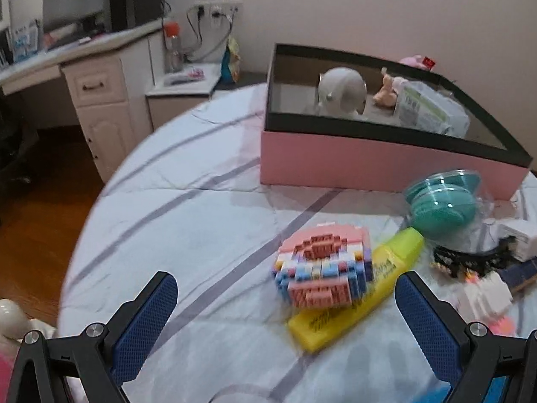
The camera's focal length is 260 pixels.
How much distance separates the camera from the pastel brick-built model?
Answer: 5 inches.
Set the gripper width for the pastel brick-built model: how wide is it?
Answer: 2 inches.
